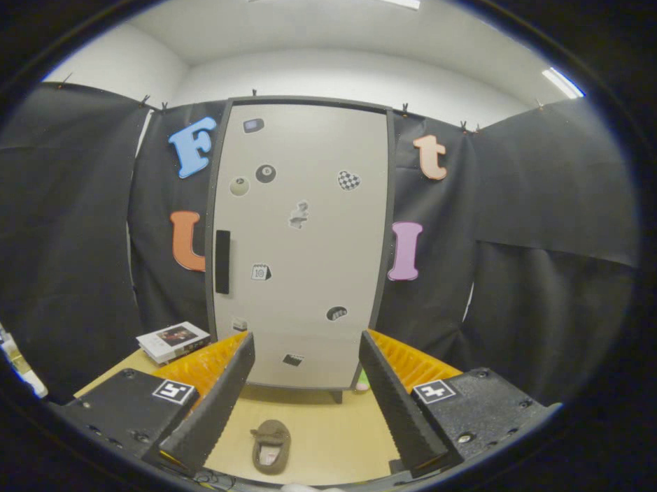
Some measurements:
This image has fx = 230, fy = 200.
Prompt: At what distance from the camera does pixel (247, 264) appear? Reply in plain English.
Response: About 44.5 cm.

Prompt: Please determine how far apart pixel (387, 288) and pixel (317, 392) are. Reply in plain English.
Response: I'd say 63.3 cm.

Prompt: Guess how far pixel (166, 389) is from the lens. Reply in plain English.
Response: I'd say 5.4 cm.

